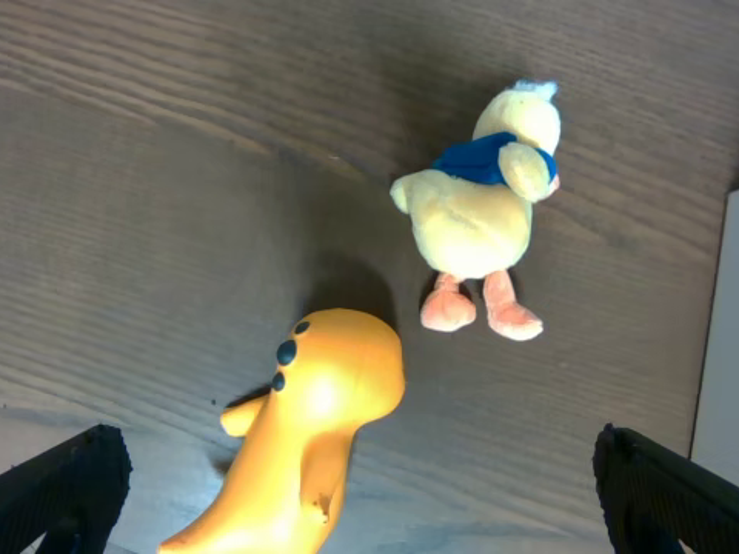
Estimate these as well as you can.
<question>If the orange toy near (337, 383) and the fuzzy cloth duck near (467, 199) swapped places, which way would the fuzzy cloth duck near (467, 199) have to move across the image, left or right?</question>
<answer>Left.</answer>
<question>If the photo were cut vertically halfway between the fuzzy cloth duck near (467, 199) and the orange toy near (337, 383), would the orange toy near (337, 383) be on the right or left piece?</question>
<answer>Left.</answer>
